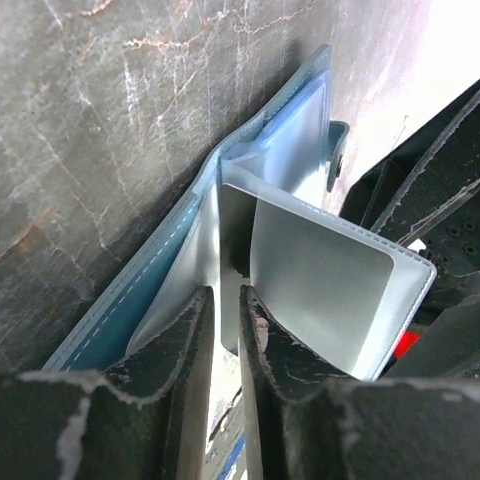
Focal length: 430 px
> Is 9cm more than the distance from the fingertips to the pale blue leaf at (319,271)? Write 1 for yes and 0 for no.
1
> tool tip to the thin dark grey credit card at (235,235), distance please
29mm.
